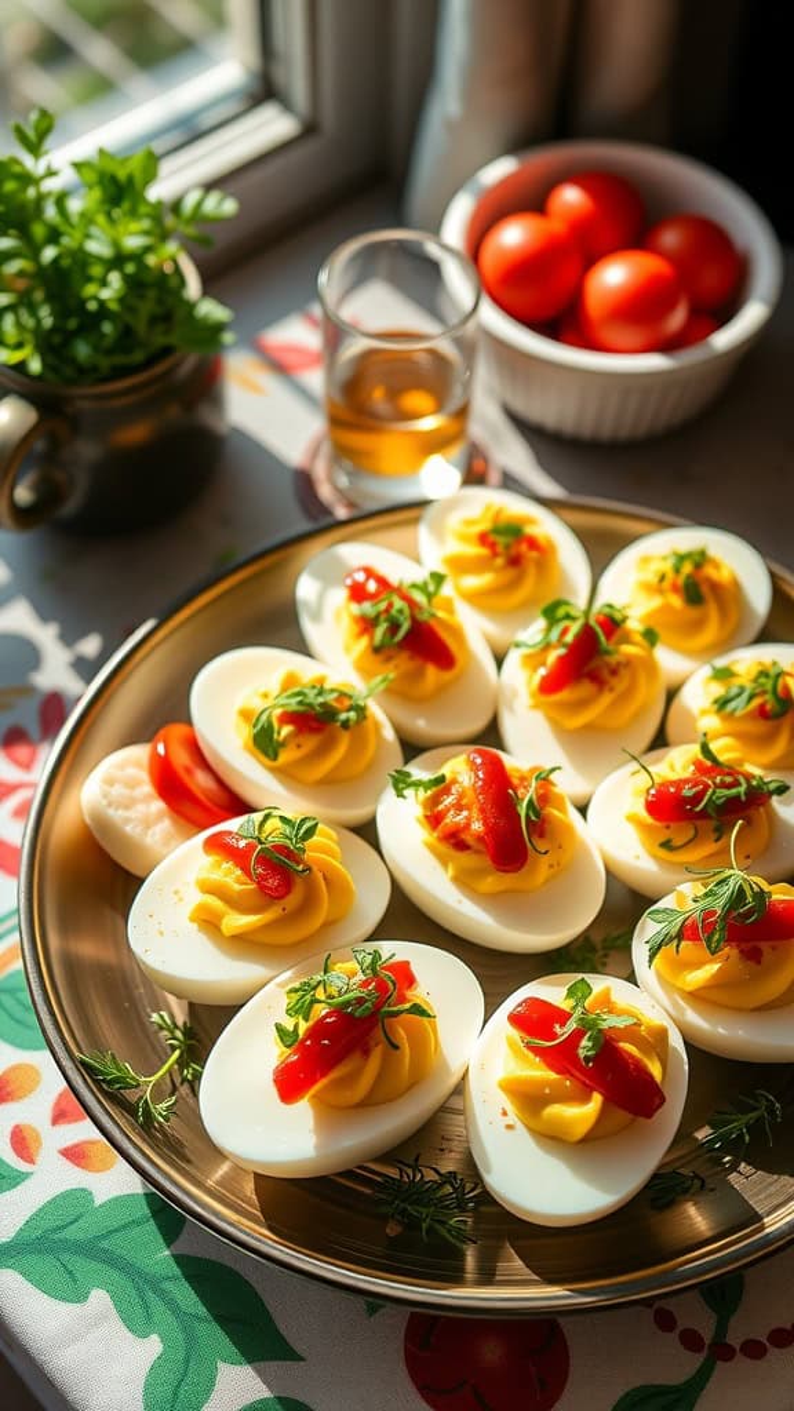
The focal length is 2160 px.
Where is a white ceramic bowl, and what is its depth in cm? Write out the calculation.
Location: (616, 375)
Endpoints: (576, 141), (649, 434)
Size in pixels = √((649 - 576)² + (434 - 141)²) = 302 px
Actual size ≈ 8.3 cm
Depth = focal length · actual size / size in pixels = 2160 · 8.3 / 302 = 59.4 cm
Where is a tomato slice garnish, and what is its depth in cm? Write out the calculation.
Location: (603, 1067)
Endpoints: (513, 1009), (660, 1107)
Size in pixels = √((660 - 513)² + (1107 - 1009)²) = 177 px
Actual size ≈ 3.6 cm
Depth = focal length · actual size / size in pixels = 2160 · 3.6 / 177 = 43.9 cm
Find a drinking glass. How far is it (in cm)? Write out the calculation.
Location: (397, 365)
Endpoints: (397, 502), (400, 230)
Size in pixels = √((400 - 397)² + (502 - 230)²) = 272 px
Actual size ≈ 7.1 cm
Depth = focal length · actual size / size in pixels = 2160 · 7.1 / 272 = 56.4 cm
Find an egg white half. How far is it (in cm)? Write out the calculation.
Location: (319, 1126)
Endpoints: (211, 1137), (483, 1002)
Size in pixels = √((483 - 211)² + (1137 - 1002)²) = 304 px
Actual size ≈ 6.3 cm
Depth = focal length · actual size / size in pixels = 2160 · 6.3 / 304 = 44.8 cm
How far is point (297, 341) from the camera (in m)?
0.638
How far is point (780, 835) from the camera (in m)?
0.488
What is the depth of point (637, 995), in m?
0.462
